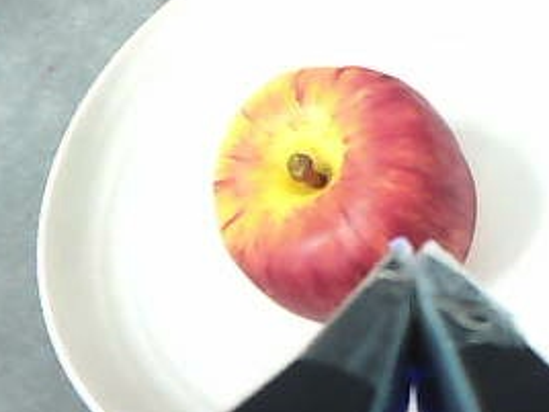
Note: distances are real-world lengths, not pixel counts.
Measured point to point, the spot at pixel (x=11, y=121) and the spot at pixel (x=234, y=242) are 6.6 in apart.
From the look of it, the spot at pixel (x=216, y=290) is 11.9 in from the camera.
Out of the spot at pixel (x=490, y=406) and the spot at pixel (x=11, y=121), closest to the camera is the spot at pixel (x=490, y=406).
